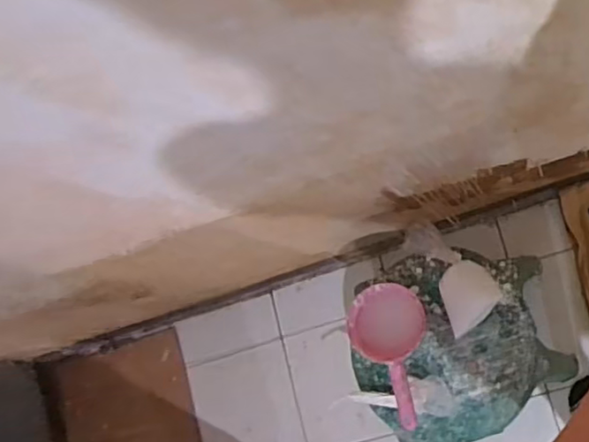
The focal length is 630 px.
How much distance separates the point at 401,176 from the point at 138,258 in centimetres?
48.7

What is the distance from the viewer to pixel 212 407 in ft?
5.424

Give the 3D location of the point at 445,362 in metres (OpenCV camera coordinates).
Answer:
(0.293, 0.277, 1.196)

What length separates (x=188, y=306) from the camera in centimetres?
161.4

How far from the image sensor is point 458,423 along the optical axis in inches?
45.13

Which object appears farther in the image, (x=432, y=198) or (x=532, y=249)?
(x=532, y=249)

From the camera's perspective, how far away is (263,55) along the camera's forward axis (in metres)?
0.647

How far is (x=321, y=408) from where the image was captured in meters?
1.555

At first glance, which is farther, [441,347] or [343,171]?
[441,347]

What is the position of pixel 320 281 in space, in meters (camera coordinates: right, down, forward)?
(0.069, 0.148, 1.569)

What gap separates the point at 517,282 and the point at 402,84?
22.35 inches

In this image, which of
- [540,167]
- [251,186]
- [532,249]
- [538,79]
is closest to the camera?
[538,79]

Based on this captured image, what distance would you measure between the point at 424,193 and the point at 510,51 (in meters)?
0.495

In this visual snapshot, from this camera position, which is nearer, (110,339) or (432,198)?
(432,198)

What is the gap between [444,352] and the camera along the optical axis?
1202 mm

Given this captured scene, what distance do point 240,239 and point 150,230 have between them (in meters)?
0.225

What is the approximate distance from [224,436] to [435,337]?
0.664 meters

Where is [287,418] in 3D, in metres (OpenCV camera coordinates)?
(-0.014, 0.487, 1.579)

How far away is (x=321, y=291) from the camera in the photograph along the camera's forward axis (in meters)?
1.586

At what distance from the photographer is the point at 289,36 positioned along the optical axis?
0.631 meters

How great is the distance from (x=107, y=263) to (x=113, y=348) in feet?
1.922

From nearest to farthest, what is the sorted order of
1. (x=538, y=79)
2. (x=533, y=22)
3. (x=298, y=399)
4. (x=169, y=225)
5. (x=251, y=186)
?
(x=533, y=22)
(x=538, y=79)
(x=251, y=186)
(x=169, y=225)
(x=298, y=399)

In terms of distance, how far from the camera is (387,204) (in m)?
1.209
